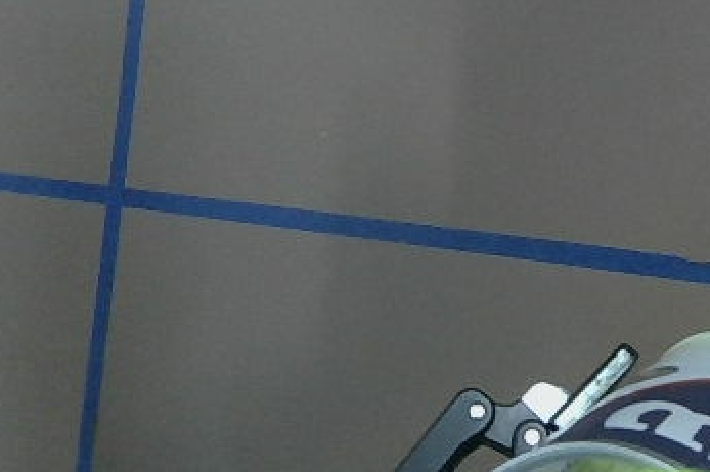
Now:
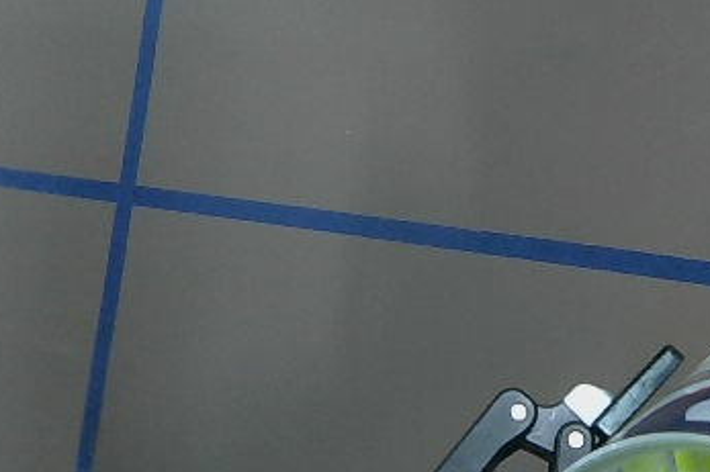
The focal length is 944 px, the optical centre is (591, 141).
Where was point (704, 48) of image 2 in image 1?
[666, 47]
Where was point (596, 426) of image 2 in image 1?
[552, 423]
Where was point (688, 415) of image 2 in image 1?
[607, 422]
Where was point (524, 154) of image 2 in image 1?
[494, 153]
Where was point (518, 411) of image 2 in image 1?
[477, 410]
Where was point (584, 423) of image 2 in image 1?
[540, 421]
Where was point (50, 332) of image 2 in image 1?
[47, 330]
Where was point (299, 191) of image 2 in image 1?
[280, 192]
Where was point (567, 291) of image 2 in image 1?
[538, 286]
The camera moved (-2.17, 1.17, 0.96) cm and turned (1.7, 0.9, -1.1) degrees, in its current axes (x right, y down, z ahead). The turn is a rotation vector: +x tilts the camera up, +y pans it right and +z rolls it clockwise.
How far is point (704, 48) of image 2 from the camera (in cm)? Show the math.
Match in image 1: (666, 47)
Lens distortion: small
With the camera's turn undone = (666, 47) rotated by (-1.7, -0.9, 1.1) degrees = (652, 77)
Shift in x = 652 - 704 = -52 px
Pixels from centre = 652 - 591 = 61 px
Depth = (focal length × move right - pixels from centre × move ahead) / shift = (944 × (-2.17) - 61 × 0.96) / (-52) = (-2048.48 - 58.56) / (-52) = -2107.04 / (-52) = 40.5 cm
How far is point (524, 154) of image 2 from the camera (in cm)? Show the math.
Match in image 1: (494, 153)
Lens distortion: small
With the camera's turn undone = (494, 153) rotated by (-1.7, -0.9, 1.1) degrees = (478, 179)
Shift in x = 478 - 524 = -46 px
Pixels from centre = 478 - 591 = -113 px
Depth = (focal length × move right - pixels from centre × move ahead) / shift = (944 × (-2.17) - (-113) × 0.96) / (-46) = (-2048.48 - (-108.48)) / (-46) = -1940 / (-46) = 42.2 cm
